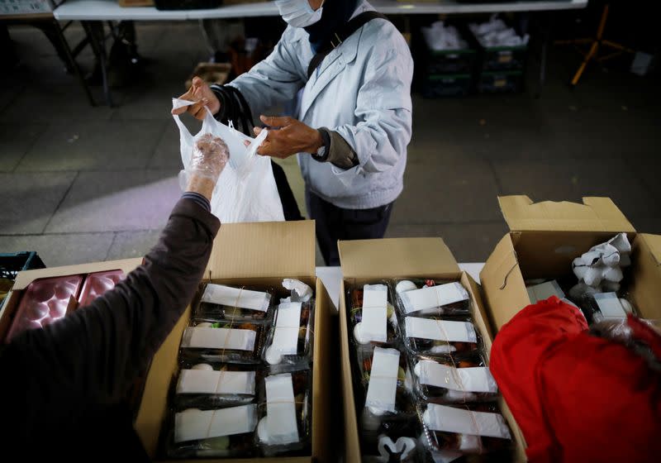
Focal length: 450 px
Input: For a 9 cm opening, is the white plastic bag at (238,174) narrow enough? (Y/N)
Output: N.
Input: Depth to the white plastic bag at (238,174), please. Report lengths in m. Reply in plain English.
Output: Looking through the camera, the white plastic bag at (238,174) is about 1.114 m away.
